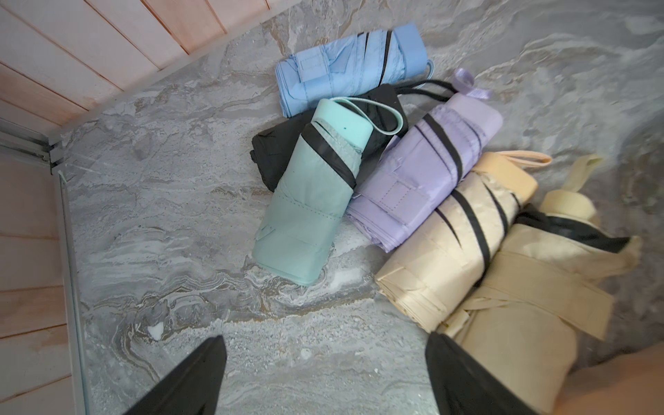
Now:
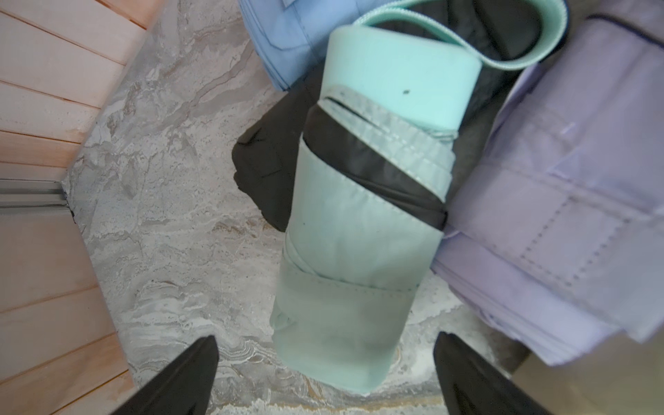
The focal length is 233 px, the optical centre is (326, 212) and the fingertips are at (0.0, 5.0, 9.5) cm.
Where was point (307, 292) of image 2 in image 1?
[286, 209]
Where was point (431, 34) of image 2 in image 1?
[359, 113]
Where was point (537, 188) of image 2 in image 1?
[388, 177]
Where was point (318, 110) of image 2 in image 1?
[310, 125]
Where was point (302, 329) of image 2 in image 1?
[278, 235]
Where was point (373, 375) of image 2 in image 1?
[314, 267]
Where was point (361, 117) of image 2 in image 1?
[327, 132]
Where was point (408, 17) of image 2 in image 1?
[350, 104]
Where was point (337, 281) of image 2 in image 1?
[303, 204]
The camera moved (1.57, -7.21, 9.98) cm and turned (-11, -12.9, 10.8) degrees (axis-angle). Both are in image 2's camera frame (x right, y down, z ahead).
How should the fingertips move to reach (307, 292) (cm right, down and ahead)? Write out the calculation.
Same point in image 1: (286, 209)
Lens distortion: small
Corrected for the turn = (286, 209) rotated by (11, 12.9, -10.8) degrees = (334, 167)
Parallax in y = 167 - 292 = -125 px
Pixels from centre = 167 - 212 = -45 px
Depth = (focal length * move down - pixels from centre * move ahead) / parallax = (233 * (-7.21) - (-45) * 9.98) / (-125) = (-1679.93 - (-449.1)) / (-125) = -1230.83 / (-125) = 9.8 cm
Right of the camera ≈ -0.8 cm
Down from the camera ≈ 3.2 cm
From the fingertips = (right, down, depth) - fingertips = (-0.8, 3.2, 9.8) - (0.0, 5.0, 9.5) = (-0.8, -1.8, 0.3) cm
Would the fingertips close on that exact spot? maybe
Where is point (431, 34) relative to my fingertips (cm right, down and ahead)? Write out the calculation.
Same point in image 1: (359, 113)
Lens distortion: small
Corrected for the turn = (359, 113) rotated by (11, 12.9, -10.8) degrees = (395, 36)
Parallax in x = 395 - 431 = -36 px
Pixels from centre = 395 - 326 = 69 px
Depth = (focal length * move right - pixels from centre * move ahead) / parallax = (233 * 1.57 - 69 * 9.98) / (-36) = (365.81 - 688.62) / (-36) = -322.81 / (-36) = 9.0 cm
Right of the camera ≈ 4.1 cm
Down from the camera ≈ -6.4 cm
From the fingertips = (right, down, depth) - fingertips = (4.1, -6.4, 9.0) - (0.0, 5.0, 9.5) = (4.1, -11.4, -0.5) cm
Would the fingertips close on that exact spot? no
